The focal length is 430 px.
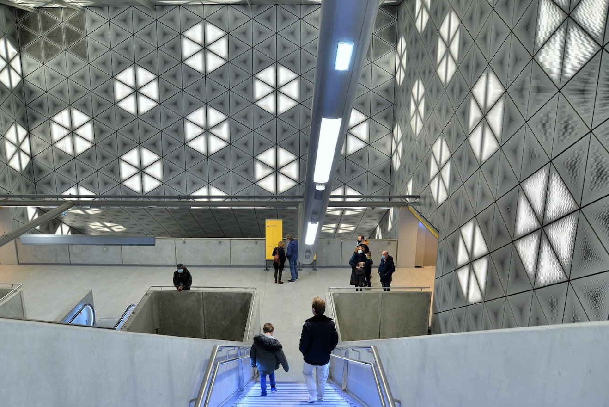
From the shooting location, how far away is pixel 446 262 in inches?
483

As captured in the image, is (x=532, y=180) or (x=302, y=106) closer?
(x=532, y=180)

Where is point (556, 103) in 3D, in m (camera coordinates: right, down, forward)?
(4.12, -1.64, 7.21)

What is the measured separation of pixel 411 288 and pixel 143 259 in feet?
34.0

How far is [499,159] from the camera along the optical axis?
914 cm

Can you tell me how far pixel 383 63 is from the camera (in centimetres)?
1947

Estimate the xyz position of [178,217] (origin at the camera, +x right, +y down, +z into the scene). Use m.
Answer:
(-6.44, 0.70, 21.74)

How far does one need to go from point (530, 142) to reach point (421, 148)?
7332mm

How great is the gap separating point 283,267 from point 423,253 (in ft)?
21.7

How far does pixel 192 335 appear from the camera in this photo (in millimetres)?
14189

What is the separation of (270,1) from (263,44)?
1743mm

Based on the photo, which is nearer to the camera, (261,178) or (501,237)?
(501,237)

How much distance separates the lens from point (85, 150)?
20332 mm

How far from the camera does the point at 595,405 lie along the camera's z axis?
90.1 inches

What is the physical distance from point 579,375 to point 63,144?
22.5 meters

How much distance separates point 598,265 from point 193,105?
17.3 m

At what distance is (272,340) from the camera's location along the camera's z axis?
26.0ft

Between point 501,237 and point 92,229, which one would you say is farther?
point 92,229

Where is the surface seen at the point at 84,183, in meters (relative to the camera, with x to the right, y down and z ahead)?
(-10.73, -0.96, 20.67)

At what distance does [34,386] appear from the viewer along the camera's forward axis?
2.22m

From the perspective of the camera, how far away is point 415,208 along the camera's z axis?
1576 cm

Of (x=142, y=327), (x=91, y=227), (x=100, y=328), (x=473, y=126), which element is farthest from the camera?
(x=91, y=227)

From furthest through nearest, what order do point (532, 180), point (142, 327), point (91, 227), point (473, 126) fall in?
1. point (91, 227)
2. point (142, 327)
3. point (473, 126)
4. point (532, 180)
